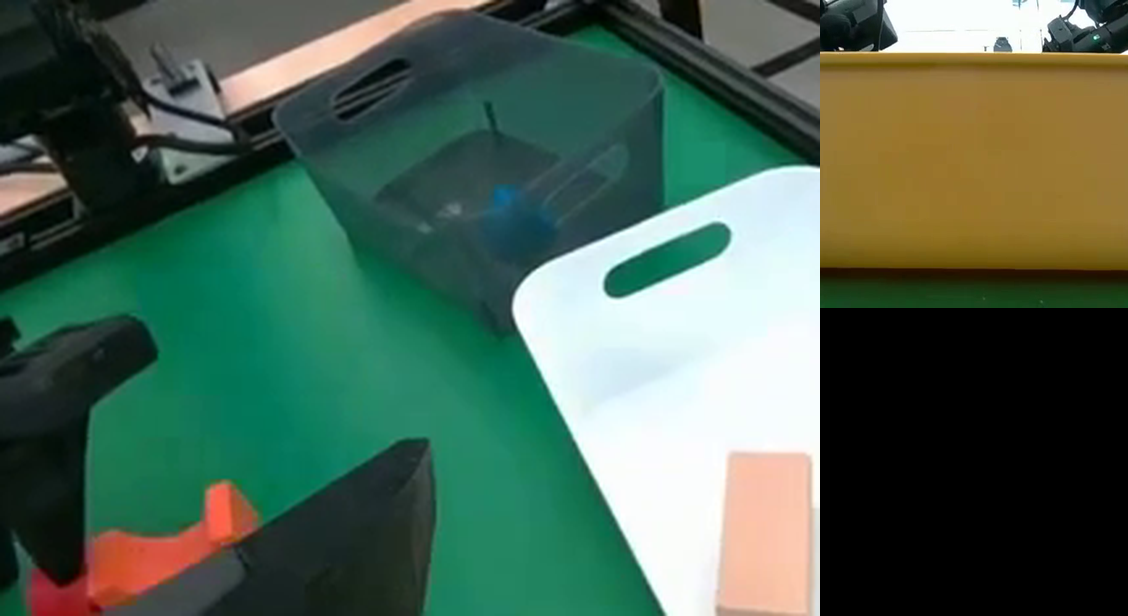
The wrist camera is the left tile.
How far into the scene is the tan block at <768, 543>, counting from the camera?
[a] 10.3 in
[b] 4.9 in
a
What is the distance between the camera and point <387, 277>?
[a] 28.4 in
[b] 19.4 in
b
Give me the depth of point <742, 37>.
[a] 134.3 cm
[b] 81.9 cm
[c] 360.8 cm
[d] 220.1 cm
d
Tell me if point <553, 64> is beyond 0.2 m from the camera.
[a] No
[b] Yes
b
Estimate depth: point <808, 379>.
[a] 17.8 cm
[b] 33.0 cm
b
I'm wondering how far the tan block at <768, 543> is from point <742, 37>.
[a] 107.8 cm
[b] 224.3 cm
b
